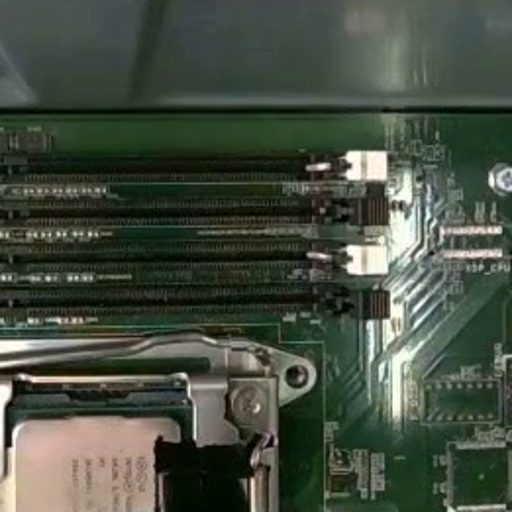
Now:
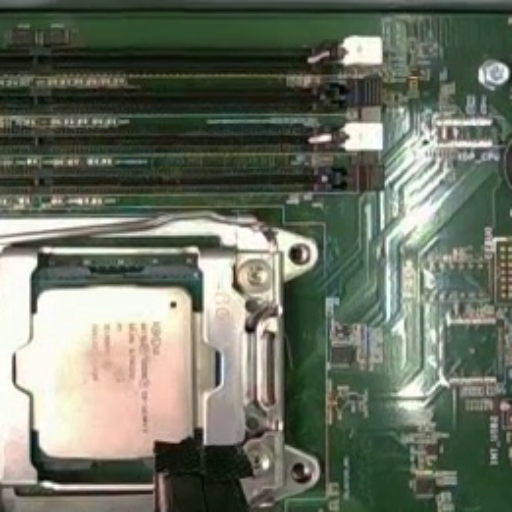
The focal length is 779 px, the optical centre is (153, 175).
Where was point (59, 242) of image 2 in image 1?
[37, 367]
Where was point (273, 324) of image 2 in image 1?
[268, 456]
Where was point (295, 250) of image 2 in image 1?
[291, 372]
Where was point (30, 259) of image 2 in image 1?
[4, 388]
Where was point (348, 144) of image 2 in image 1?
[350, 266]
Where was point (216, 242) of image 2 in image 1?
[206, 365]
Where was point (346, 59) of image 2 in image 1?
[348, 174]
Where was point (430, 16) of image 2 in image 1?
[437, 117]
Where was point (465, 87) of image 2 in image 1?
[474, 193]
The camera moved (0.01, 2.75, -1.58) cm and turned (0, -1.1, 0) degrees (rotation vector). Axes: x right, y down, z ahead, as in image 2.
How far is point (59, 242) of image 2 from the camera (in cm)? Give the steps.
In image 1: (37, 367)
Lens distortion: small
With the camera's turn undone = (37, 367) rotated by (0, 1.1, 0) degrees = (52, 366)
Parallax in y = 366 - 242 = 124 px
Pixels from centre = 366 - 175 = 191 px
Depth = (focal length * move down - pixels from centre * move ahead) / parallax = (779 * 2.75 - 191 * (-1.58)) / 124 = (2142.25 - (-301.78)) / 124 = 2444.03 / 124 = 19.7 cm
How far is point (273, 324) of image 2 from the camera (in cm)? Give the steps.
In image 1: (268, 456)
Lens distortion: small
With the camera's turn undone = (268, 456) rotated by (0, 1.1, 0) degrees = (283, 457)
Parallax in y = 457 - 324 = 133 px
Pixels from centre = 457 - 175 = 282 px
Depth = (focal length * move down - pixels from centre * move ahead) / parallax = (779 * 2.75 - 282 * (-1.58)) / 133 = (2142.25 - (-445.56)) / 133 = 2587.81 / 133 = 19.5 cm
